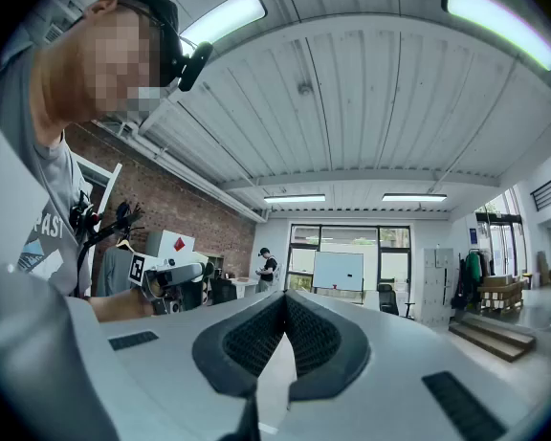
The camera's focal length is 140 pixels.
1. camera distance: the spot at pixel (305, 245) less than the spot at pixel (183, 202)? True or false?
False
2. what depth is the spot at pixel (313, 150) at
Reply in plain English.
In camera coordinates, the spot at pixel (313, 150) has a depth of 190 centimeters.
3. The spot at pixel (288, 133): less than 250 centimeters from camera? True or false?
True
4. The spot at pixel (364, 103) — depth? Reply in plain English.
The distance from the camera to the spot at pixel (364, 103) comes out to 106 centimeters.
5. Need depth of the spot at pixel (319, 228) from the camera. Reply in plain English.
The photo places the spot at pixel (319, 228) at a depth of 432 centimeters.
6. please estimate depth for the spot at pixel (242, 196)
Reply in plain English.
In this image, the depth of the spot at pixel (242, 196) is roughly 382 centimeters.
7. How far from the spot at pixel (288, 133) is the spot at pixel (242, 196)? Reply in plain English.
Straight-line distance, the spot at pixel (242, 196) to the spot at pixel (288, 133): 243 centimeters.
